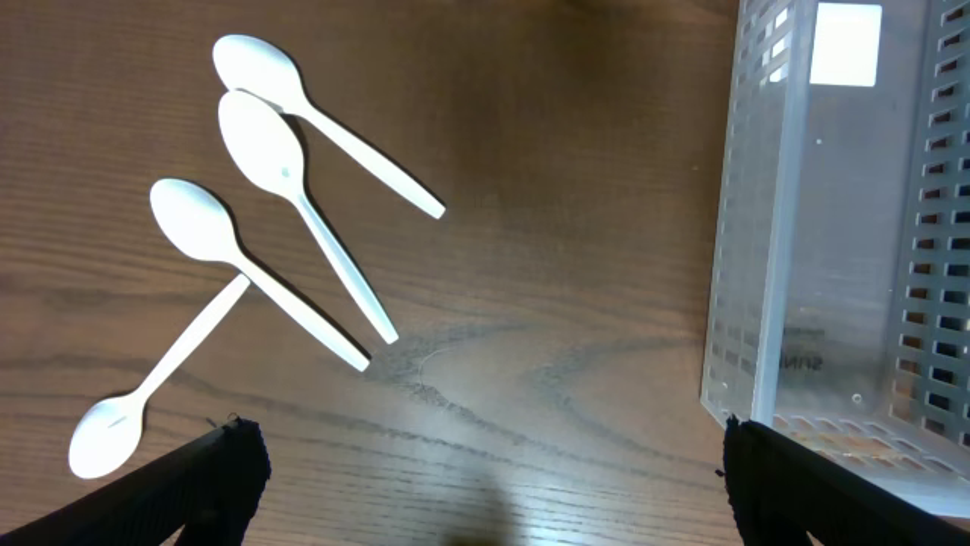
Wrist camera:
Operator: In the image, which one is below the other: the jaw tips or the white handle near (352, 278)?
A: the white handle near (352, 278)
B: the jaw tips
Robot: B
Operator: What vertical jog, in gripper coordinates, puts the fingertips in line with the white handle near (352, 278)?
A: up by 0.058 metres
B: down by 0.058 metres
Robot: B
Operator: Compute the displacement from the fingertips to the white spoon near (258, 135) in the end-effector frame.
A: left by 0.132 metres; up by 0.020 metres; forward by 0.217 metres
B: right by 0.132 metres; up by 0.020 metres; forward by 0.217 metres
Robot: A
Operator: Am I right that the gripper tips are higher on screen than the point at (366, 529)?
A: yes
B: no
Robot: A
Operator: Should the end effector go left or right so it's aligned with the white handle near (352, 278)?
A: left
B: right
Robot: A
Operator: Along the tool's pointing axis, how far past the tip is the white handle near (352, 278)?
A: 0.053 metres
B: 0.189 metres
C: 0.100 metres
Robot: B
